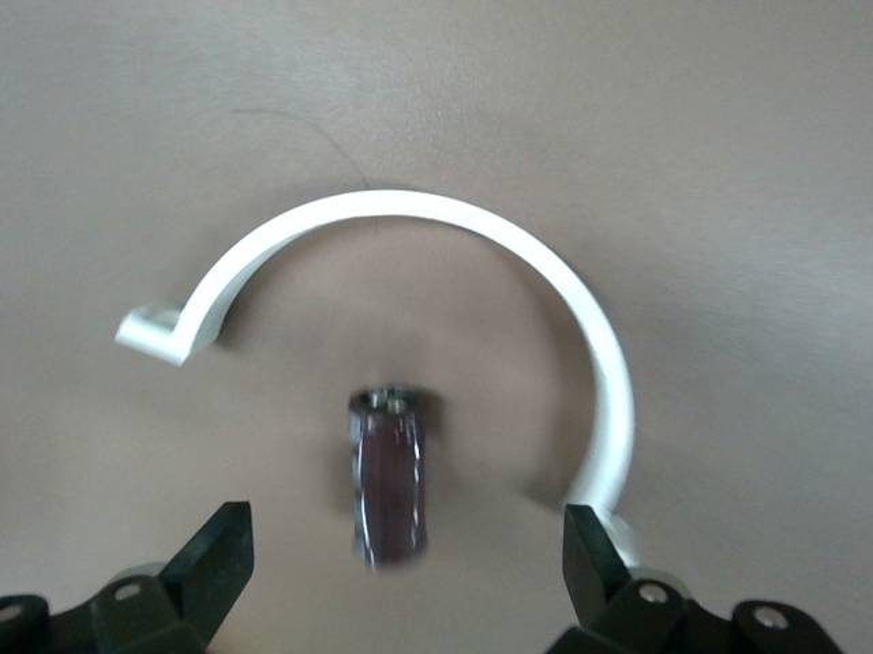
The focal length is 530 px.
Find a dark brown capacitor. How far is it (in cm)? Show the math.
Location: (386, 432)
Endpoints: (384, 387), (392, 563)
Apparent size = sqrt((392 - 384)**2 + (563 - 387)**2) = 176 px
True size ~ 6.5 cm
Depth = focal length * true size / apparent size = 530 * 6.5 / 176 = 19.6 cm
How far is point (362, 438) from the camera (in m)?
0.18
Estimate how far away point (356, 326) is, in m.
0.20
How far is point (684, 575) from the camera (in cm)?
21.5
